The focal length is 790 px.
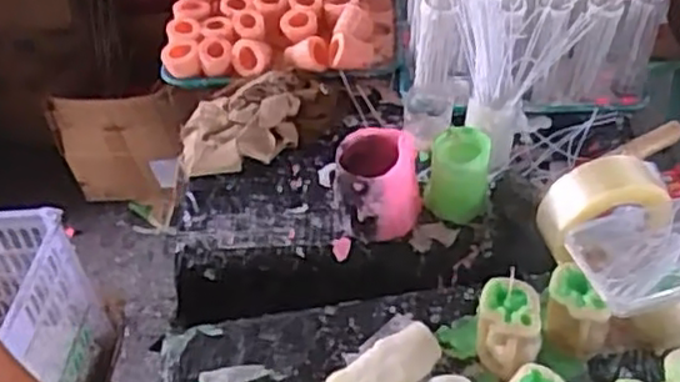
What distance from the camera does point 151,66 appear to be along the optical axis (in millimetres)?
1830

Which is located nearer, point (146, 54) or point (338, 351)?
point (338, 351)

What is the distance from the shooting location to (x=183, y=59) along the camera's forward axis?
3.532 ft

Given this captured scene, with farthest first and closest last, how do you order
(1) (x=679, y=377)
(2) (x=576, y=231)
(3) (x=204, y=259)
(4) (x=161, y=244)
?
(4) (x=161, y=244) → (3) (x=204, y=259) → (2) (x=576, y=231) → (1) (x=679, y=377)

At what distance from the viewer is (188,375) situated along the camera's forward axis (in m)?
0.81

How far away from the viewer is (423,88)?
40.05 inches

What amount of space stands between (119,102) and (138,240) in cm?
32.8

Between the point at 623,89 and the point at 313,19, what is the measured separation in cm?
43.4

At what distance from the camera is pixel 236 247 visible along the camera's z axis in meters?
0.93

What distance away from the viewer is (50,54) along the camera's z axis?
1840mm

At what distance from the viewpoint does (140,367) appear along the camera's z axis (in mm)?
1588

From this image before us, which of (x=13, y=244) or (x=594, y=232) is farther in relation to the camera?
(x=13, y=244)

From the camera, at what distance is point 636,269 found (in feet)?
2.50

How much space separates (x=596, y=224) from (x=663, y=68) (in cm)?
96.9

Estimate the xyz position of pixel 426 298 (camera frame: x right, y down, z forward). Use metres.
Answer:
(0.095, 0.118, 0.864)

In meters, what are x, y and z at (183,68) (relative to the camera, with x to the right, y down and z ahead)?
(-0.211, -0.166, 1.085)

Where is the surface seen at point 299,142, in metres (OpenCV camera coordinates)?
(-0.052, -0.062, 1.022)

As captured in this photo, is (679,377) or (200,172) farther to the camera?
(200,172)

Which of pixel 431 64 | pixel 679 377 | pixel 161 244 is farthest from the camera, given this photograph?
pixel 161 244

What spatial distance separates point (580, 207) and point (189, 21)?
24.17 inches

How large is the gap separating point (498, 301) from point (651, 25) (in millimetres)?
452

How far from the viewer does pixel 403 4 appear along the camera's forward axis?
47.60 inches

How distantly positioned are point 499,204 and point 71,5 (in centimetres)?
110.7
